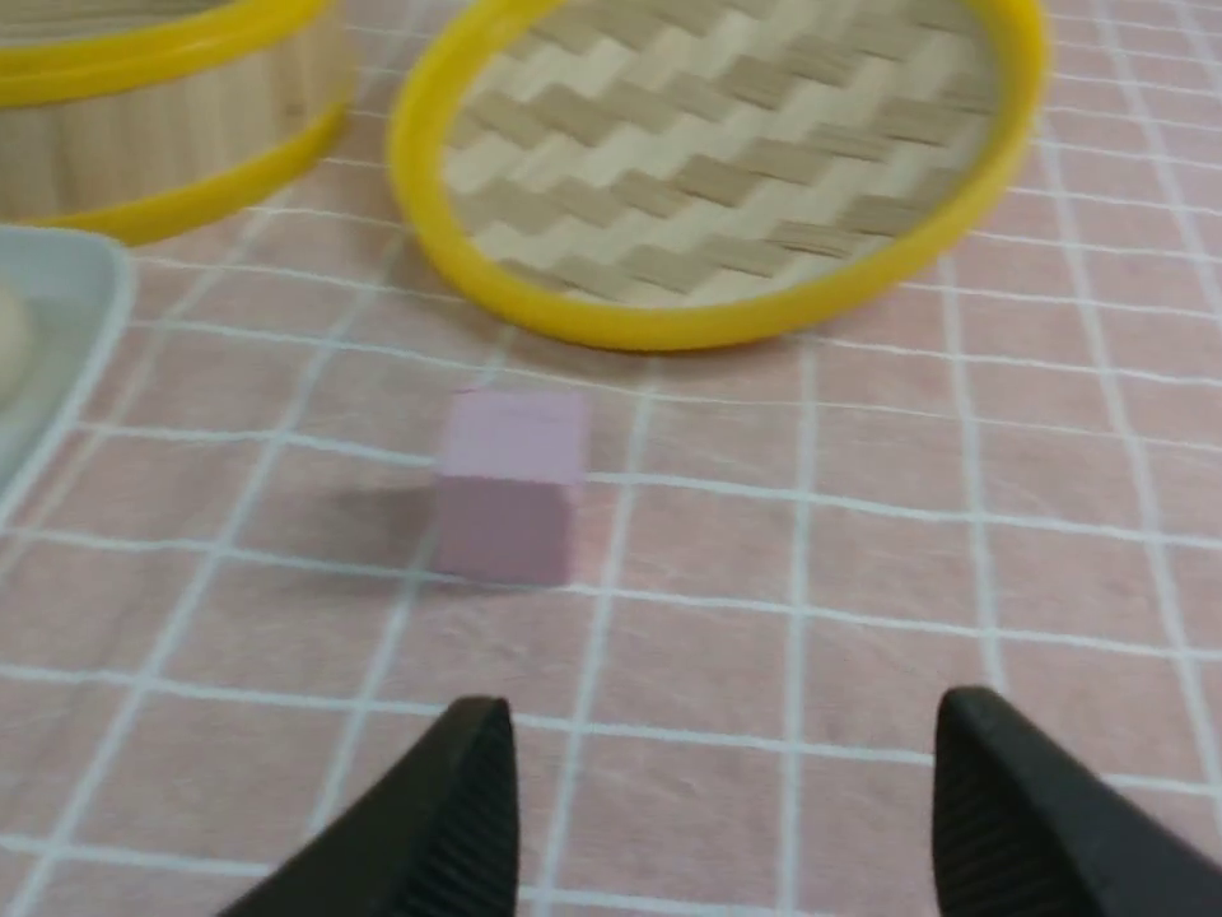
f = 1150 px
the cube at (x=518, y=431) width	3.3 centimetres.
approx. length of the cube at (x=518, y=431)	4.6 centimetres.
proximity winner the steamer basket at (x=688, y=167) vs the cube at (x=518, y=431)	The cube.
